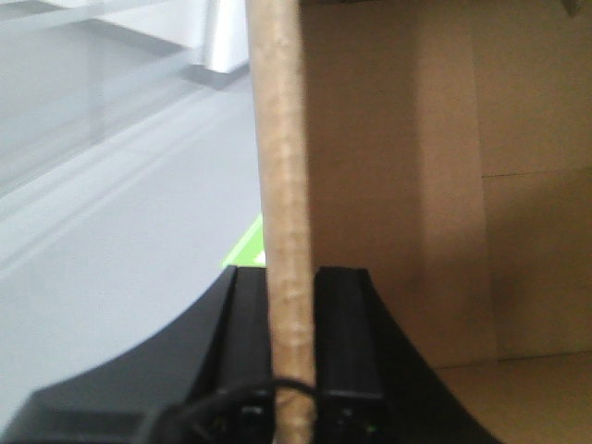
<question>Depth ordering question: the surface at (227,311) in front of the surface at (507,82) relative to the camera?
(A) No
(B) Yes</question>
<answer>(B)</answer>
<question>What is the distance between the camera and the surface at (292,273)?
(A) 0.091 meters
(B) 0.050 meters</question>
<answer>(A)</answer>
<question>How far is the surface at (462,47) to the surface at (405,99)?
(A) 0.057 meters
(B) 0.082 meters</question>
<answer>(A)</answer>
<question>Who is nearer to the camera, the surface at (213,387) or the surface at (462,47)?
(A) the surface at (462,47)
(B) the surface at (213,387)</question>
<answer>(B)</answer>
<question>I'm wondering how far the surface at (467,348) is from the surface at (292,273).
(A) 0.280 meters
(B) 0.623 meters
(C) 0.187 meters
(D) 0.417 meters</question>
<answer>(A)</answer>
